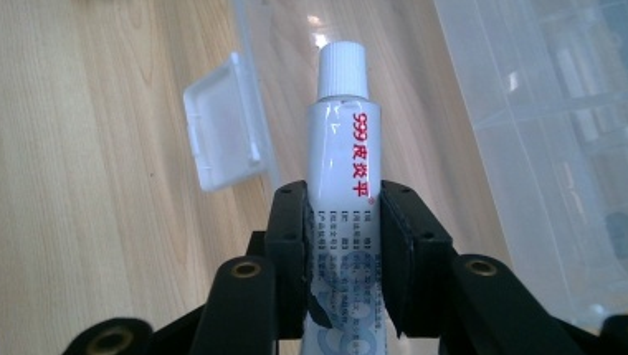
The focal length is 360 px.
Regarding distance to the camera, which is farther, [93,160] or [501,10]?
[501,10]

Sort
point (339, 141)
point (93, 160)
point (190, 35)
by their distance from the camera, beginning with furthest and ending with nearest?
point (190, 35)
point (93, 160)
point (339, 141)

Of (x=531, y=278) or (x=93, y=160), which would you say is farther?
(x=531, y=278)

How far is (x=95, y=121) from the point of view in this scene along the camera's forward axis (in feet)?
0.875

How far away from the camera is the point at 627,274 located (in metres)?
0.338

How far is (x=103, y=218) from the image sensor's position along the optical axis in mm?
254

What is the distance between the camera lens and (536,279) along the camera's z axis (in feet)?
1.042

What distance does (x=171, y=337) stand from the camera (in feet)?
0.202

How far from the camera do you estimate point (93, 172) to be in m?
0.259

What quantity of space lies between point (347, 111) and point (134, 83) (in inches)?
9.62

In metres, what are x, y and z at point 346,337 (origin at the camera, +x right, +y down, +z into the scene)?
(0.007, 0.037, 0.082)

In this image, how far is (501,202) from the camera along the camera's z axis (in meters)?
0.323

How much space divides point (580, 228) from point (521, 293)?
35.0cm

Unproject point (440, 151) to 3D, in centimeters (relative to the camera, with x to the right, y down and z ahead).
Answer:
(11.3, -2.3, 32.1)

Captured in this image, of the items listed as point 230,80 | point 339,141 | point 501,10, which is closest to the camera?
point 339,141

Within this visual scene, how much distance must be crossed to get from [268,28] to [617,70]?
0.364 meters

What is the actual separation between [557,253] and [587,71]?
0.634 feet

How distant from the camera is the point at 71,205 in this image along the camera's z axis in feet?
0.827

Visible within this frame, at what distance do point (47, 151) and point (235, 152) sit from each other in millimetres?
154

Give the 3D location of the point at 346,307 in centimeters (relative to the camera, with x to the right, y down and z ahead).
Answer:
(0.8, 3.1, 8.4)

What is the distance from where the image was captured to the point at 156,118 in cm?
27.6

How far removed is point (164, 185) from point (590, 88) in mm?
418

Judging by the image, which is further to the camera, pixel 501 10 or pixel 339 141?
pixel 501 10
